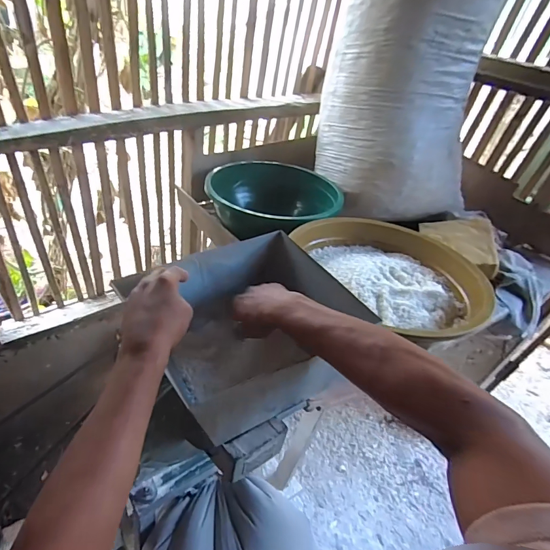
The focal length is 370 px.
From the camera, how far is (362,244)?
950mm

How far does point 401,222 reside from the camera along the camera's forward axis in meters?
1.172

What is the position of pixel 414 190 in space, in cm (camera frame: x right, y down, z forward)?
(36.9, -22.9, 111.6)

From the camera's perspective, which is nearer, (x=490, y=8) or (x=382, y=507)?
(x=490, y=8)

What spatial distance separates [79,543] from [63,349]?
1151mm

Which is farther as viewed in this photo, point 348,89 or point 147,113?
point 348,89

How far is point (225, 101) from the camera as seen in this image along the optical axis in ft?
3.691

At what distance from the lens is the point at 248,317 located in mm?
492

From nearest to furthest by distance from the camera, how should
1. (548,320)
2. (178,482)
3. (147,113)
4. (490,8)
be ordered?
(178,482) < (147,113) < (490,8) < (548,320)

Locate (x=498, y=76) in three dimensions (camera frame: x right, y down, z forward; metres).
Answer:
(0.645, -0.588, 1.269)

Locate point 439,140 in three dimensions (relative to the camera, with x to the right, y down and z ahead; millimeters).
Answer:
(417, -352, 1088)

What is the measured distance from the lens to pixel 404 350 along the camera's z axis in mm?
358

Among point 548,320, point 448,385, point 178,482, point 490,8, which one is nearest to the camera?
point 448,385

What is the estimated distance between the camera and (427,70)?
39.64 inches

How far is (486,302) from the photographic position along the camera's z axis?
0.751 metres

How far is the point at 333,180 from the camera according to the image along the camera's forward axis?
3.716 feet

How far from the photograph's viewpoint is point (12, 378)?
45.23 inches

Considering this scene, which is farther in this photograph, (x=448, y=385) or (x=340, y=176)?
(x=340, y=176)

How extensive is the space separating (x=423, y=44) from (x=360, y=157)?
10.99 inches

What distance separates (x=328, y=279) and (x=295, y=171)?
0.607 meters

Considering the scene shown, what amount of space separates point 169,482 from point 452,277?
0.744 meters

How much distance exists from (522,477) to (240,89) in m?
1.162

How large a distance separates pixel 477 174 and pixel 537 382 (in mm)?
1180
